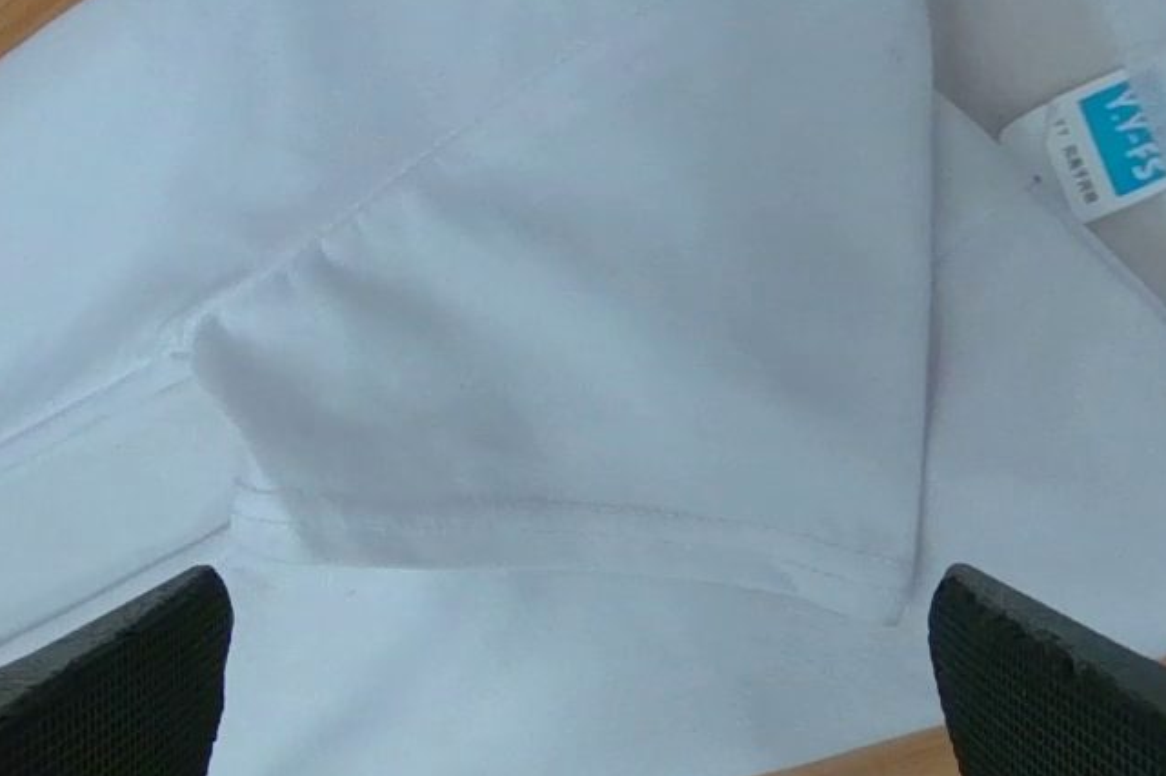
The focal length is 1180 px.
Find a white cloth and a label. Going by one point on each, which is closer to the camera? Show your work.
White cloth: pixel (375, 289), depth ≈ 28.5 cm
Label: pixel (1086, 148), depth ≈ 23.2 cm
Depths: 23.2 < 28.5
Answer: label
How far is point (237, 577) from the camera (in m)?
0.32
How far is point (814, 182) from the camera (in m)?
0.25
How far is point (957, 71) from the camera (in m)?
0.23
